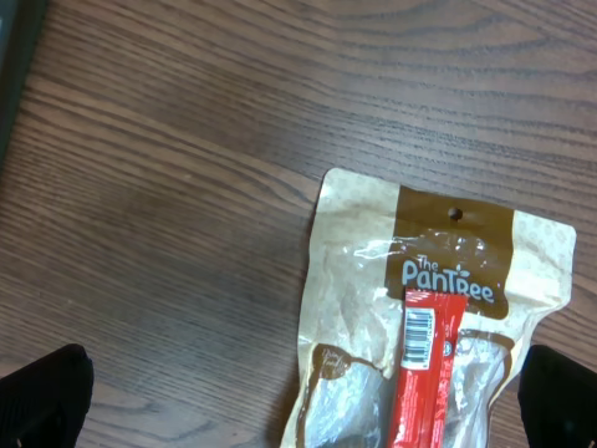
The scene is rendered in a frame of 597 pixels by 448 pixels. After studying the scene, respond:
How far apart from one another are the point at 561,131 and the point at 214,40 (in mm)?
205

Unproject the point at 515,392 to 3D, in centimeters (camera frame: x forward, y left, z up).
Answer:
(8.8, -4.8, -3.7)

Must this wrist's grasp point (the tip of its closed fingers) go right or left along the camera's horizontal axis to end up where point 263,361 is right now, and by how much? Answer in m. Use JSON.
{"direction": "left", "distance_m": 0.021}

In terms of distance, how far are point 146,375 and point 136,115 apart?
15.5 centimetres

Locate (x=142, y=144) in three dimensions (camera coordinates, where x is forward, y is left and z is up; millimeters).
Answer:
(228, 88, 45)

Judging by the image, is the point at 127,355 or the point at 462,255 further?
the point at 127,355

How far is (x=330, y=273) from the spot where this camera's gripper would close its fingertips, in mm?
132

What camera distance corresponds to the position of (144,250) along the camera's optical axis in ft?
0.774

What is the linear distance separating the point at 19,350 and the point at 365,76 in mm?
261

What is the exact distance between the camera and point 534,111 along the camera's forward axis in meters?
0.231

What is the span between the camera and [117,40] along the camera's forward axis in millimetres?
221

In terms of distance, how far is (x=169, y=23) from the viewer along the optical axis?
0.220 m

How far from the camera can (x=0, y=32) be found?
177 mm

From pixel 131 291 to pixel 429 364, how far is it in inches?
6.85

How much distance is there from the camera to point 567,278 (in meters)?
0.235

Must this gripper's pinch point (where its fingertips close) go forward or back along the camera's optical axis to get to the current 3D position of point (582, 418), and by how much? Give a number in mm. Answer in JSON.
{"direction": "back", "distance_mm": 26}

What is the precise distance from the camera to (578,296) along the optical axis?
9.67 inches

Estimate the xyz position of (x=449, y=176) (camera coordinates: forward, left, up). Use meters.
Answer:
(0.234, -0.088, 0.028)

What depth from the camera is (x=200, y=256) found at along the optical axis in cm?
23.7

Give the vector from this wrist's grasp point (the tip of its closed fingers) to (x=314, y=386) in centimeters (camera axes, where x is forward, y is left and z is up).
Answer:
(14.0, -1.0, -6.1)

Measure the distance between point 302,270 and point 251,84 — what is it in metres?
0.110

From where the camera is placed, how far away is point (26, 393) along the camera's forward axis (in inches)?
2.85

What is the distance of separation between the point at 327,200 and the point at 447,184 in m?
0.071
